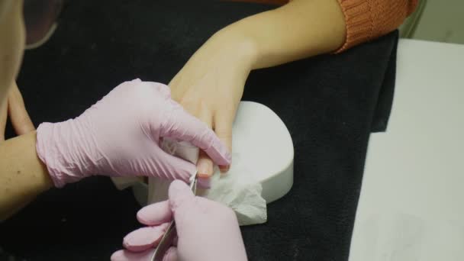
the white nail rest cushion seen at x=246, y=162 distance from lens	73.5 centimeters
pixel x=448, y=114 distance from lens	83.0 centimeters
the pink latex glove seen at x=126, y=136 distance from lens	69.4 centimeters
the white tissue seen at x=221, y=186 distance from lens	71.6 centimeters
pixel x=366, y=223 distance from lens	74.2 centimeters
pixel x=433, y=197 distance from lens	75.8 centimeters
